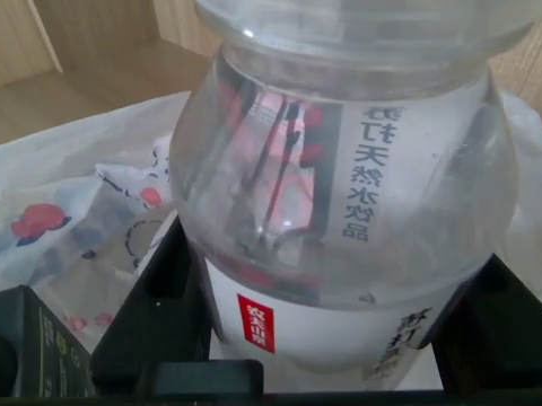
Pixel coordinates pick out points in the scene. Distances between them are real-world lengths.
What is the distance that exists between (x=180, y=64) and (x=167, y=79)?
3.1 centimetres

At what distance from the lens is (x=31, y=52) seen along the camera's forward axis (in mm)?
399

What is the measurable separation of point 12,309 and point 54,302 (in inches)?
4.27

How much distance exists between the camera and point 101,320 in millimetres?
216

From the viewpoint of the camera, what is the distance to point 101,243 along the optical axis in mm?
233

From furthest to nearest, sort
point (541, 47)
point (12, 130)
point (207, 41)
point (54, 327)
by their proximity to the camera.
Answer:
point (207, 41) > point (12, 130) > point (541, 47) > point (54, 327)

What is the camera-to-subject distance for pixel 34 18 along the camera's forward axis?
390 millimetres

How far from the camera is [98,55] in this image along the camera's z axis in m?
0.408

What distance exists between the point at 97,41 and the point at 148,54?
80 millimetres

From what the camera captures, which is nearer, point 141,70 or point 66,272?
point 66,272

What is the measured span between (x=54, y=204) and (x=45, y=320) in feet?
0.341

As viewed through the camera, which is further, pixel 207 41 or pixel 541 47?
pixel 207 41

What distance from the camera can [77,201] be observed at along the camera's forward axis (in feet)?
0.706

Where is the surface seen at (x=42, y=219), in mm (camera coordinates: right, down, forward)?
(-130, 9, 209)

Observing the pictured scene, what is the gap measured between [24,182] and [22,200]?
15 millimetres

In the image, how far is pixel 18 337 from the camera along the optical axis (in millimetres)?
110

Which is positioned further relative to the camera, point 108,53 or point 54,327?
point 108,53

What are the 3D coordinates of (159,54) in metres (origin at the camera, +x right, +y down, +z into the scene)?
(-0.123, -0.165, 0.406)

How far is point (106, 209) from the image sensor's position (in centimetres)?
22.5

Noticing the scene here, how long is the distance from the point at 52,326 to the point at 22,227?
0.325 feet

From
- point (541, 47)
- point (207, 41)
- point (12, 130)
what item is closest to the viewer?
point (541, 47)

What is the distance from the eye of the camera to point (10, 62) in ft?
1.280

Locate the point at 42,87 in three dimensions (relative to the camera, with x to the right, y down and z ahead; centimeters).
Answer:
(-22.7, -11.5, 36.3)
